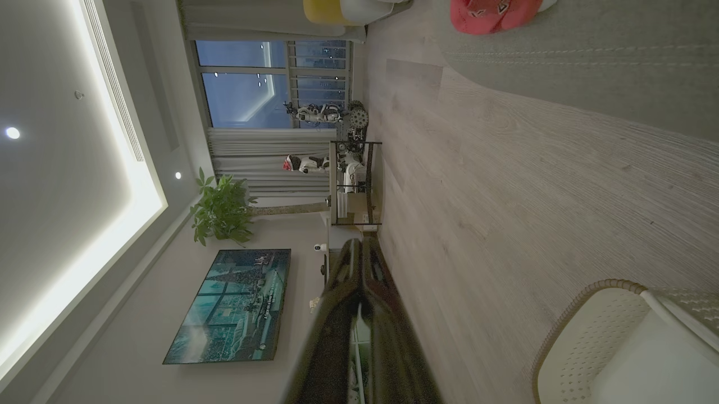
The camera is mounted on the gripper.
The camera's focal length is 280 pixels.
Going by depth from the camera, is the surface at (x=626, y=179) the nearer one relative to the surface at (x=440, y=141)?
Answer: yes
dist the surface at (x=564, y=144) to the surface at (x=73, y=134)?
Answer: 339.4 cm
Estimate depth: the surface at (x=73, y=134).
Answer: 233.0 cm
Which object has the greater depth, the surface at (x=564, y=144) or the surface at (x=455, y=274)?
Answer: the surface at (x=455, y=274)
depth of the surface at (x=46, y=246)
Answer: 207.3 cm
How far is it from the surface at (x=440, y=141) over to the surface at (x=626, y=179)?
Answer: 78.8 cm
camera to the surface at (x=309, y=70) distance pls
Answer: 347.7 cm
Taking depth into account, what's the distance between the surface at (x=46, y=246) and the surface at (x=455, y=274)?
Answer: 294.0 cm
